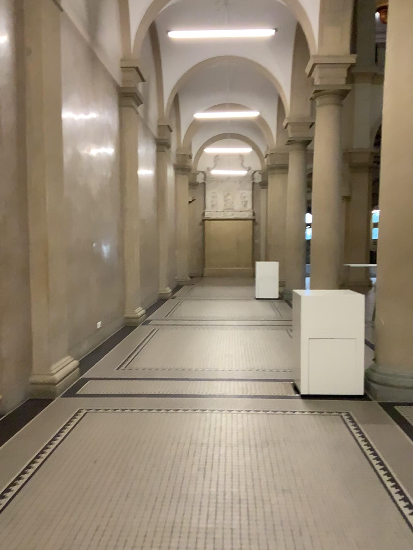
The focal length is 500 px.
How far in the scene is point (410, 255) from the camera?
15.5 feet

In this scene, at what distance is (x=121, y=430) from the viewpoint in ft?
12.9

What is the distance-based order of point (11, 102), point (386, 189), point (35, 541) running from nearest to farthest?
point (35, 541), point (11, 102), point (386, 189)

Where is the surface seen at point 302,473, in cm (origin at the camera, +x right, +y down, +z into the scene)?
(62, 129, 321)

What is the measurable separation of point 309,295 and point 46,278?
258 cm

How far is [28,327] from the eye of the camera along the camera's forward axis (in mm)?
4743

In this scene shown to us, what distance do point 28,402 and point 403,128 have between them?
434cm

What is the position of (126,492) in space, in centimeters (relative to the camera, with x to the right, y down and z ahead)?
(-48, 130, 298)

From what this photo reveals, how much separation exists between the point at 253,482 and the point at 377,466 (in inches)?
34.5

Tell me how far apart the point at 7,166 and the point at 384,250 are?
11.7ft

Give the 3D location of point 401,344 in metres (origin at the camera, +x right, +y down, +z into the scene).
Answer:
(1.88, 0.67, 4.78)

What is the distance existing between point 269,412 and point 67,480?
1883 millimetres

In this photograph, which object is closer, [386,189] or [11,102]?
[11,102]

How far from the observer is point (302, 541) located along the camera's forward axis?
247cm

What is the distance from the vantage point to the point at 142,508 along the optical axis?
280 cm

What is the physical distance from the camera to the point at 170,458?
3422 mm

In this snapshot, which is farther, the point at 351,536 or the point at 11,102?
the point at 11,102

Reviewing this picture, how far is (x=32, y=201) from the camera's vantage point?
4916mm

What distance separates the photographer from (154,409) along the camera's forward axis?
14.5ft

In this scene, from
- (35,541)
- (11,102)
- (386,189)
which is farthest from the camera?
(386,189)

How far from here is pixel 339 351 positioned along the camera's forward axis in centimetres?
479

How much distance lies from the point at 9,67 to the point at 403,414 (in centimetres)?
451

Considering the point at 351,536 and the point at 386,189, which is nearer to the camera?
the point at 351,536
